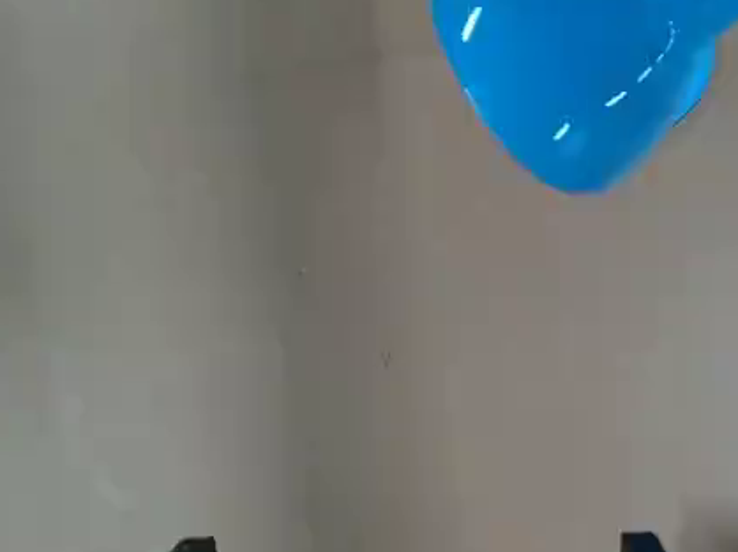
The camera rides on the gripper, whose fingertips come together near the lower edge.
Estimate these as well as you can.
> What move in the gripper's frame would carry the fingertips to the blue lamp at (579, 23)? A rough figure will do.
right 5 centimetres / up 14 centimetres / forward 8 centimetres
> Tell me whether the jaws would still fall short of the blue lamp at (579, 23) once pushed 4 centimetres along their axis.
yes
